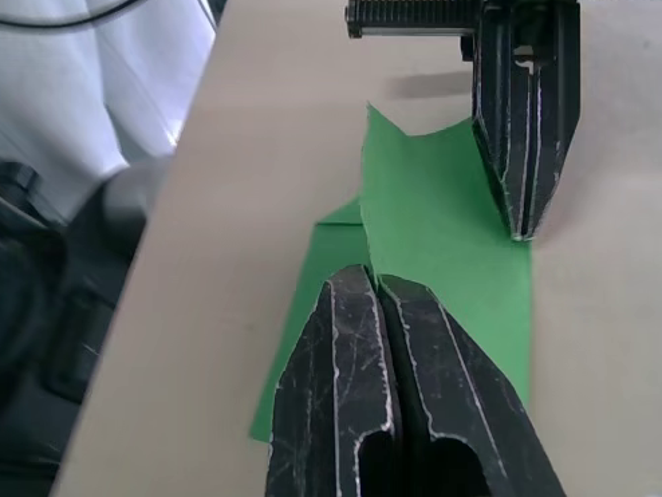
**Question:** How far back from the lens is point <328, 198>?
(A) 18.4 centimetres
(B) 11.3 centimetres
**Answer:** (A) 18.4 centimetres

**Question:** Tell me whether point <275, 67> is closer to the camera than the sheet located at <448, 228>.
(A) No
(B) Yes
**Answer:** (A) No

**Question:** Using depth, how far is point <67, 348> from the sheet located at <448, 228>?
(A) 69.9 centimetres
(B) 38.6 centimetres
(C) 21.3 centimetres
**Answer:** (C) 21.3 centimetres

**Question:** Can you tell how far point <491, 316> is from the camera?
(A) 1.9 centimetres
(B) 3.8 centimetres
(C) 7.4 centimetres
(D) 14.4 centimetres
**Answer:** (D) 14.4 centimetres

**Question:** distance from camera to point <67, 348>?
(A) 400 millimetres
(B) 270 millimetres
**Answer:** (B) 270 millimetres

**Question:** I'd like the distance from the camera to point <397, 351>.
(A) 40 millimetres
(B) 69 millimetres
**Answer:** (B) 69 millimetres

